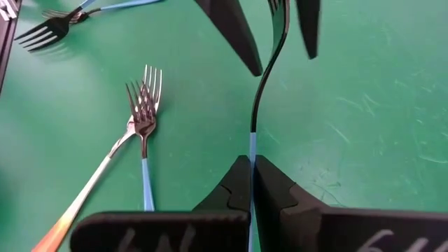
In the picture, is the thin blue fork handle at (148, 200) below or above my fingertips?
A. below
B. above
A
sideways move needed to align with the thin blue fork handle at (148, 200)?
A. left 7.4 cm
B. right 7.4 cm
A
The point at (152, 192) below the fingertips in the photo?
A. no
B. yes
B
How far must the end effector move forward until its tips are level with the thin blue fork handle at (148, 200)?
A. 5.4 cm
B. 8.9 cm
A
